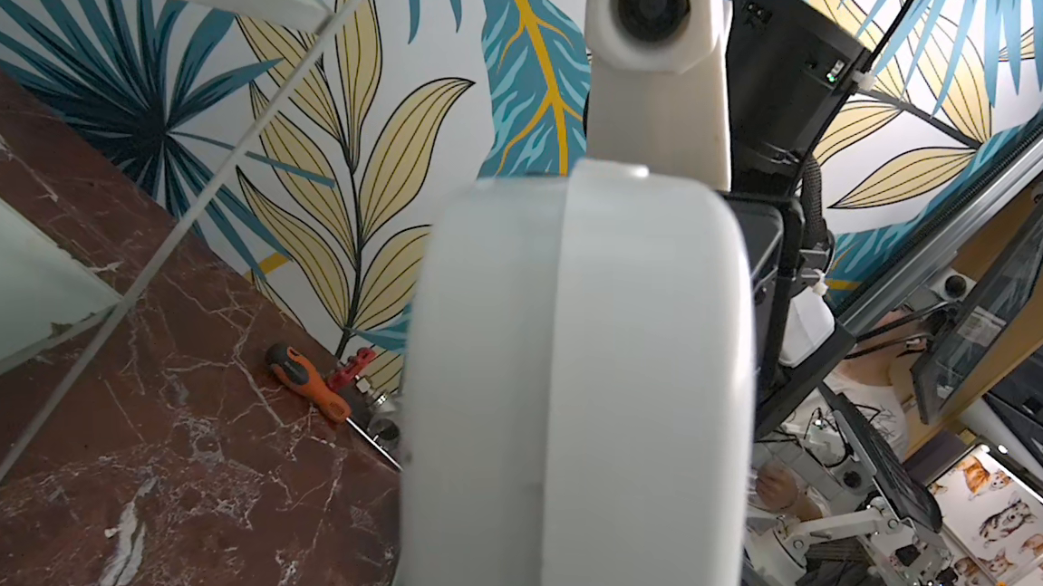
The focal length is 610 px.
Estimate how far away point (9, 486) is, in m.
0.369
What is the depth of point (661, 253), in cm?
7.1
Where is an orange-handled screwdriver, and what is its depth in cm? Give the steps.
Pixel: (288, 365)
Edge pixels: (269, 349), (348, 416)
Size in pixels = √((348 - 269)² + (416 - 349)²) = 104 px
Physical size ≈ 10.3 cm
Depth = focal length · physical size / size in pixels = 610 · 10.3 / 104 = 60.4 cm
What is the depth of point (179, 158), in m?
0.718
